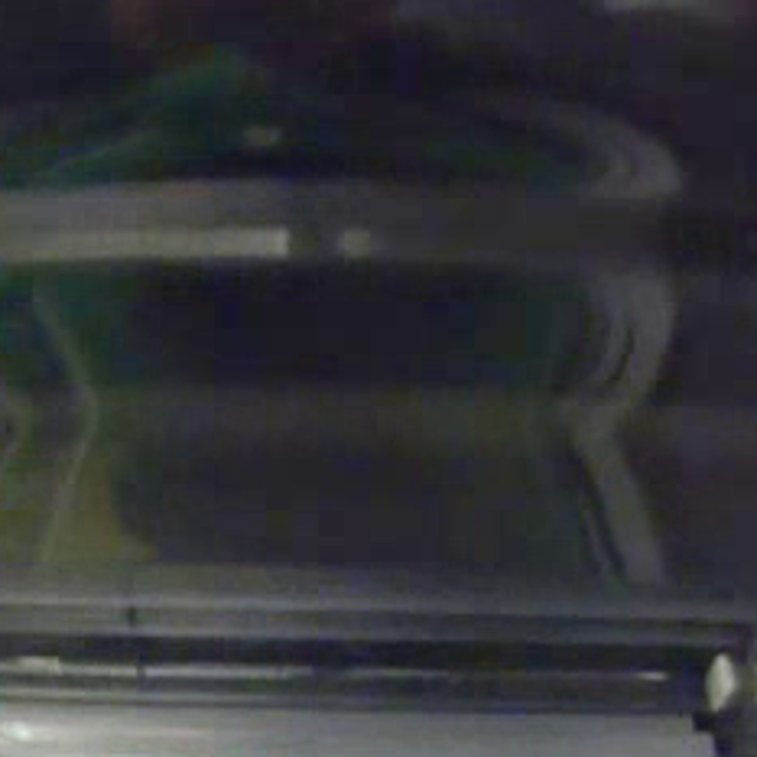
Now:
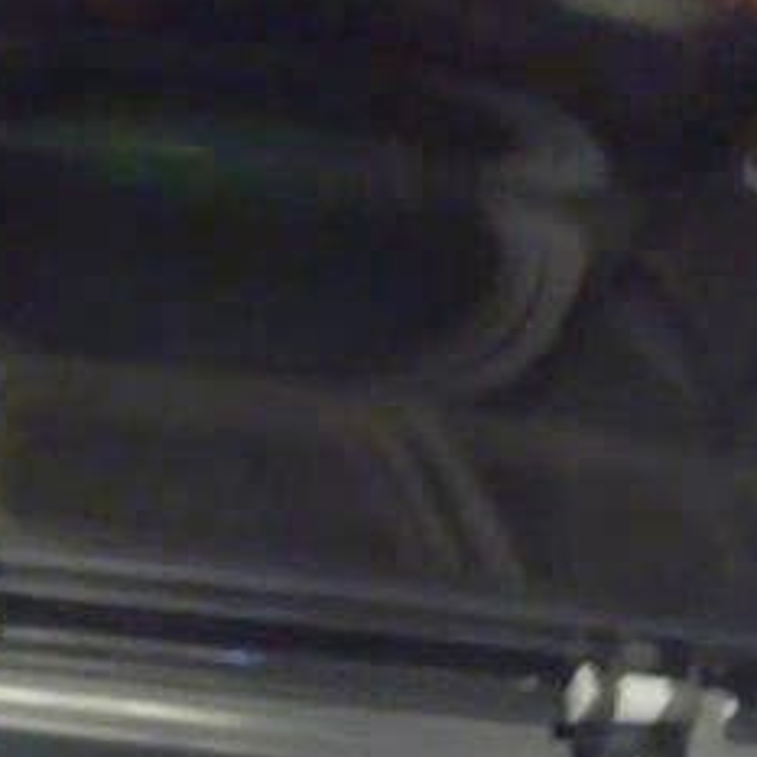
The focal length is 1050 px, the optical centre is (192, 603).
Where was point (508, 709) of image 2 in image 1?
[650, 706]
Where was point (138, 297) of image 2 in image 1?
[242, 335]
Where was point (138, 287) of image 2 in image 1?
[241, 325]
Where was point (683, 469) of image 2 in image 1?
out of view
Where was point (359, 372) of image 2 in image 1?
[474, 388]
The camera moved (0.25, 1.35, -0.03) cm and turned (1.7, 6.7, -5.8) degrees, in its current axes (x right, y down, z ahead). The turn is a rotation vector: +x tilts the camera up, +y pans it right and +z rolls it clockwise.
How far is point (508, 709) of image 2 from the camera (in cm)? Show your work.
Match in image 1: (650, 706)
Lens distortion: too large to triangulate
Estimated depth ≈ 21.3 cm
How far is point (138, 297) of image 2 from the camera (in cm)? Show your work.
Match in image 1: (242, 335)
Lens distortion: too large to triangulate
Estimated depth ≈ 17.1 cm
